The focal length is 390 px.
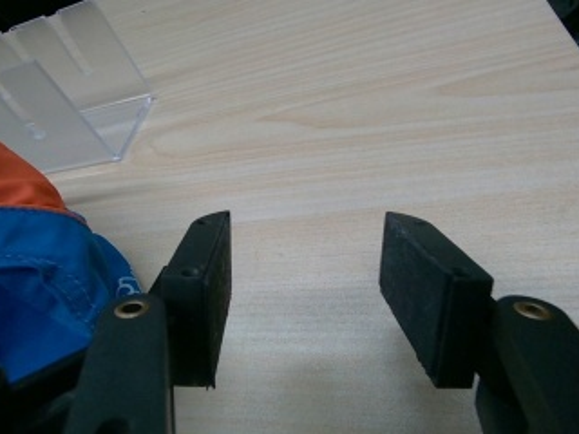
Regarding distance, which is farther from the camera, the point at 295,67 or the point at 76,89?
the point at 76,89

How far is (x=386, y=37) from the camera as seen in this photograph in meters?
0.223

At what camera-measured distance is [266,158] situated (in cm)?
18.7

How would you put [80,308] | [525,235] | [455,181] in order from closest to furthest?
[80,308], [525,235], [455,181]

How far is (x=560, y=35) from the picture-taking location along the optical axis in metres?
0.179

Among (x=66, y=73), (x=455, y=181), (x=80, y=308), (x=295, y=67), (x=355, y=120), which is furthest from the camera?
(x=66, y=73)

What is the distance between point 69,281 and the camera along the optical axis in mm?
108

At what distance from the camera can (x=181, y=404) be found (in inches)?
4.78

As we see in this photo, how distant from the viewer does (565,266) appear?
11.6cm

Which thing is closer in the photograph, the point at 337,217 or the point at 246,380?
the point at 246,380

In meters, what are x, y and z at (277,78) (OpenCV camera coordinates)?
(-0.007, -0.081, 0.230)

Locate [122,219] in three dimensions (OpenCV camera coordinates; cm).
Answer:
(-8.3, 0.1, 19.1)

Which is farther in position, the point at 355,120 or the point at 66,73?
the point at 66,73

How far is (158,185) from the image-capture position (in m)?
0.199

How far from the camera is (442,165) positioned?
15.2 cm

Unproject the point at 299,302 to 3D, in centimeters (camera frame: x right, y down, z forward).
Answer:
(0.3, 2.9, 13.3)

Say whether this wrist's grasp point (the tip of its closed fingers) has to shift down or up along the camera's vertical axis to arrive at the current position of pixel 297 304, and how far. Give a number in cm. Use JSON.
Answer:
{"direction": "down", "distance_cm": 2.3}

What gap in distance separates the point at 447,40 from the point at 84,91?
23.4 centimetres

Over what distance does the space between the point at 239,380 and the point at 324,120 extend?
12.5cm

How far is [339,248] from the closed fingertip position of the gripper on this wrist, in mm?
33

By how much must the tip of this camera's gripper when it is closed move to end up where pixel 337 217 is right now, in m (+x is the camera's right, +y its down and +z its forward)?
(0.014, -0.006, 0.039)

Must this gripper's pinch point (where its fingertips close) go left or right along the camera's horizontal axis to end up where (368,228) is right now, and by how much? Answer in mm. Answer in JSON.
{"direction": "right", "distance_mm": 24}

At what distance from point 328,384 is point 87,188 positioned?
17.5 cm

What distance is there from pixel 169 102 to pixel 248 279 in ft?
0.521

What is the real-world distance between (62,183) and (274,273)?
162mm

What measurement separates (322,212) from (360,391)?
0.222ft

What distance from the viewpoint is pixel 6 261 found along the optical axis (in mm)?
100
